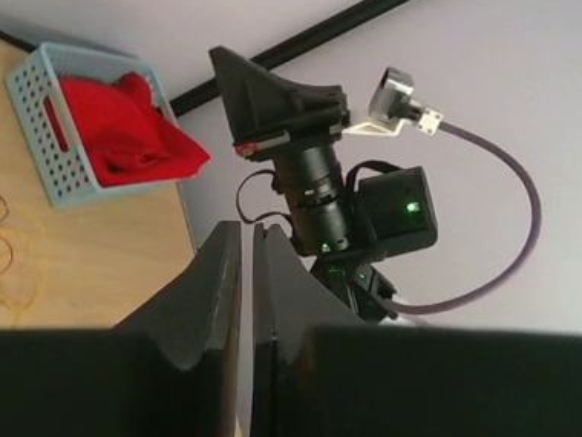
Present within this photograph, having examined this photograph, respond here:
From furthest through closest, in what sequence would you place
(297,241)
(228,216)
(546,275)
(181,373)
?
(228,216), (546,275), (297,241), (181,373)

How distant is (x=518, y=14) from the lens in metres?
0.974

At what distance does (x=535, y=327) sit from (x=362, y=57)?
0.521 m

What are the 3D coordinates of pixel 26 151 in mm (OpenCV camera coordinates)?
(-343, -87, 749)

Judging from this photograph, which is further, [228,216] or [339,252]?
[228,216]

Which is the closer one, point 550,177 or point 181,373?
point 181,373

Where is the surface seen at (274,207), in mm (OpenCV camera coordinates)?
(-31, -21, 1101)

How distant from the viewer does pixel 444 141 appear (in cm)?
99.8

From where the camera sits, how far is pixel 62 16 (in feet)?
2.706

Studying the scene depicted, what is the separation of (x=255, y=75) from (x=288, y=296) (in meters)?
0.440

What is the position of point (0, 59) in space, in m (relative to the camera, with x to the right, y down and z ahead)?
(-0.390, -0.213, 0.760)

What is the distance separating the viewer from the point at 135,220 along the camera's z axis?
0.930m

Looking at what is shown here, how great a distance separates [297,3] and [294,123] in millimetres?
558

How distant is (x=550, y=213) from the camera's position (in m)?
0.930

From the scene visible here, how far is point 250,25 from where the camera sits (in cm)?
101.1

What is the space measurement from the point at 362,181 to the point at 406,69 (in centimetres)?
55.9

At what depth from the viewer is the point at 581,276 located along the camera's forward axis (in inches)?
35.80

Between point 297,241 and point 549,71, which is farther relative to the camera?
point 549,71

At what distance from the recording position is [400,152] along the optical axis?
102.2 cm

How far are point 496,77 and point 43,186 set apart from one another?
0.714 metres

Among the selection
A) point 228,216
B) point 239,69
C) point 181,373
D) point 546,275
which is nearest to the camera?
point 181,373

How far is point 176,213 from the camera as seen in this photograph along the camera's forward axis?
105.6 centimetres

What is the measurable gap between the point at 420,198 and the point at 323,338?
50.0 centimetres
